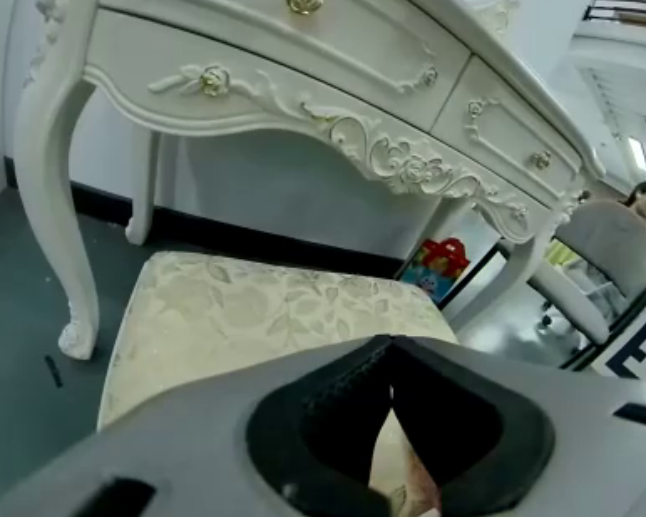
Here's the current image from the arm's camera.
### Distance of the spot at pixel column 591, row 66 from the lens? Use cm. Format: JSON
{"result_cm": 133.4}

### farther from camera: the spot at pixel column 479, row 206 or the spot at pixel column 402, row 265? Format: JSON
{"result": "spot at pixel column 402, row 265"}

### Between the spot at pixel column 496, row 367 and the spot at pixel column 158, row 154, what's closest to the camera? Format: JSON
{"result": "spot at pixel column 496, row 367"}

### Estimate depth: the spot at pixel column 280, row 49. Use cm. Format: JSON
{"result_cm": 18.7}

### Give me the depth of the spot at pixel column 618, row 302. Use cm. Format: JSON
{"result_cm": 55.5}

